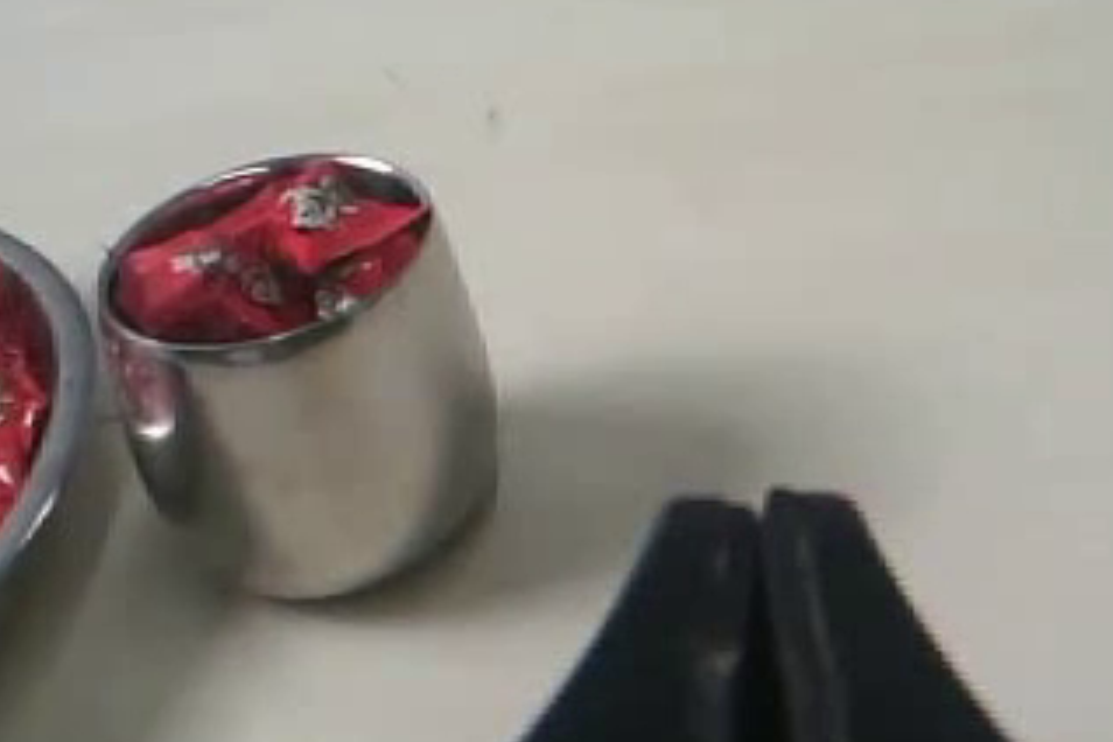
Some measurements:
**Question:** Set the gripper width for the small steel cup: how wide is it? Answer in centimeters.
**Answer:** ~7.0 cm

